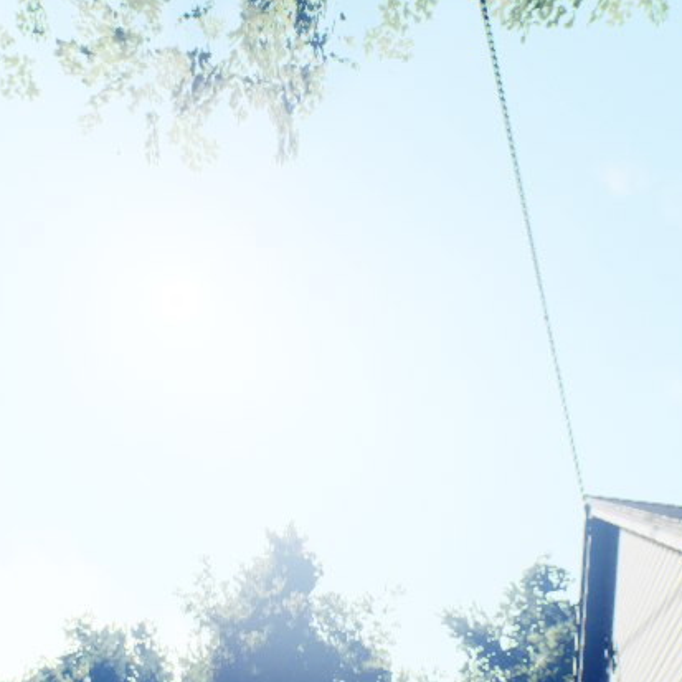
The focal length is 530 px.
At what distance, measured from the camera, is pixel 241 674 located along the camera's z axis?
2662 cm

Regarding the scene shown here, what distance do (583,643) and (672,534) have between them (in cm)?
668

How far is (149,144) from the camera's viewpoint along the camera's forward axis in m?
10.1

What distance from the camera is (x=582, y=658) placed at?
37.7 feet

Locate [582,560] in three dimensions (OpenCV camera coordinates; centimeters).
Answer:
(507, 481, 1175)

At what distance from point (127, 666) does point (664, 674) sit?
6904 centimetres

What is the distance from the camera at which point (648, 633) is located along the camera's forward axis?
28.0ft

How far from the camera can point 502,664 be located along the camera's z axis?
45.2 m

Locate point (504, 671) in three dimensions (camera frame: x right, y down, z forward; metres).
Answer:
(13.76, 28.93, 45.81)

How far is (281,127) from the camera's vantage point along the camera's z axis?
46.4 feet

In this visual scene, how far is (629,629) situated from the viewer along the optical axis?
31.4 feet

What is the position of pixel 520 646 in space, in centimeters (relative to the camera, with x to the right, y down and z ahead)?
(1515, 2674, 4606)

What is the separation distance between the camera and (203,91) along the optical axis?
13.8m

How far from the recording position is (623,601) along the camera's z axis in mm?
10143

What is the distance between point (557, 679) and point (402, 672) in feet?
62.2
